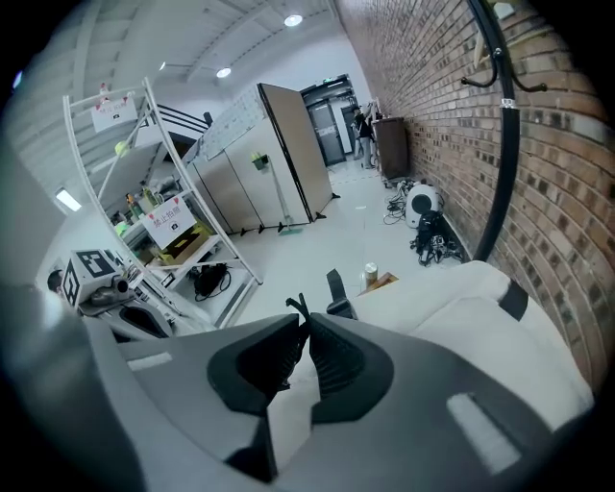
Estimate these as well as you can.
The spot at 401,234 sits 1.25 metres from the camera.
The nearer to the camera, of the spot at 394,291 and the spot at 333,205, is the spot at 394,291.
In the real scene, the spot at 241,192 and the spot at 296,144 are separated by 1.09 metres, point to point.
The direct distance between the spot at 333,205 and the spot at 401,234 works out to 1.24 metres.
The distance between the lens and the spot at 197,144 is 1.70 metres.
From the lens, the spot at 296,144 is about 1.59 metres away.
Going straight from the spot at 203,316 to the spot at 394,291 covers 1.40 metres.
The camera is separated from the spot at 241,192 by 2.07 metres.
